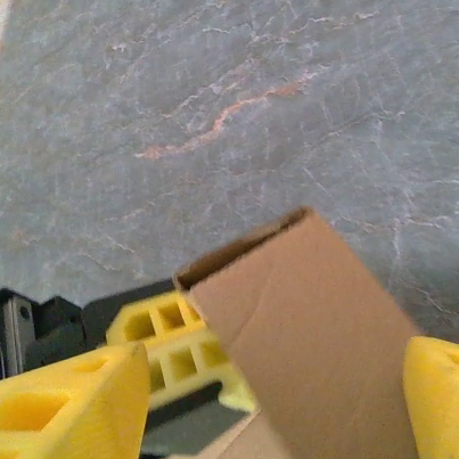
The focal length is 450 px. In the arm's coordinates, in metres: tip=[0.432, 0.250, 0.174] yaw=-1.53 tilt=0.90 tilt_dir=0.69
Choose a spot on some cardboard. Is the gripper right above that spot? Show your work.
Cardboard: at (314, 333)
Where the gripper would land: (280, 358)
Offset right in the picture ≈ 0.003 m
Offset up in the picture ≈ 0.005 m
Picture right, in the arm's axes = (cos(yaw), sin(yaw)) = (cos(-1.53), sin(-1.53)) = (0.041, -0.999)
Picture up, in the arm's axes = (-sin(yaw), cos(yaw)) = (0.999, 0.041)
Move = offset right × picture right + offset up × picture up = 0.003 × (0.041, -0.999) + 0.005 × (0.999, 0.041) = (0.005, -0.003) m
New position = tip + move = (0.432, 0.250) + (0.005, -0.003) = (0.437, 0.247) m
Distance to move = √(0.005² + (-0.003)²) = 0.006 m
Lined up (within 0.02 m)? 0.006 < 0.02, so yes
